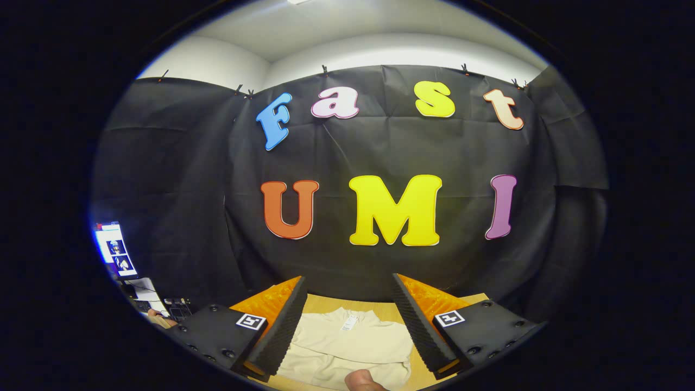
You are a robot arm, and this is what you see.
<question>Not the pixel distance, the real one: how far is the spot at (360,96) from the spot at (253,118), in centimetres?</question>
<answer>61.8</answer>
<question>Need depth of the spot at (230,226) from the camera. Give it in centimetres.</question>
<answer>79.6</answer>
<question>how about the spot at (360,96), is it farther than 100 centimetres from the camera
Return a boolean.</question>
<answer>False</answer>
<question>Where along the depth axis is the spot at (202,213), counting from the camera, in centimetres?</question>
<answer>64.0</answer>
